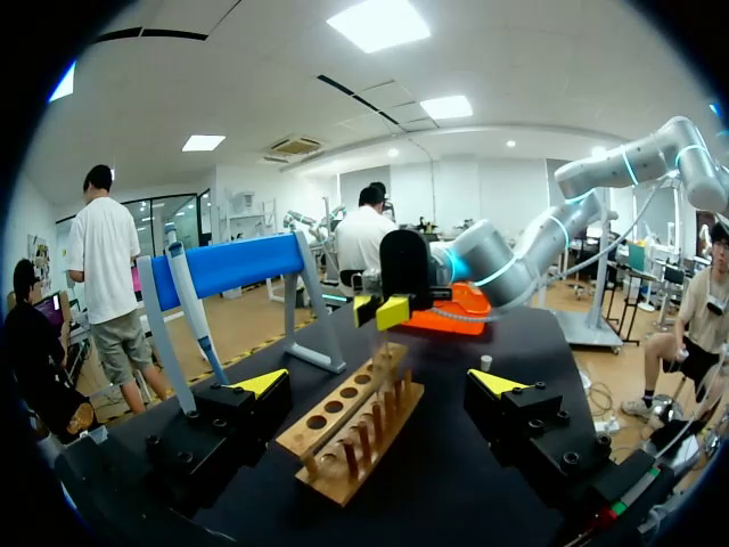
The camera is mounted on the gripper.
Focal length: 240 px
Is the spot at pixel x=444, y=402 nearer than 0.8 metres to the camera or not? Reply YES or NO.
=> YES
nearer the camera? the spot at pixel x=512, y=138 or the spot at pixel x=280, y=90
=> spot at pixel x=280, y=90
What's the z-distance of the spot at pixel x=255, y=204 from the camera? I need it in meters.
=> 4.41
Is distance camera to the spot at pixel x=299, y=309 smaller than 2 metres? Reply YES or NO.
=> NO
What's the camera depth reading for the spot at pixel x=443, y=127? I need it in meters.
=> 3.19
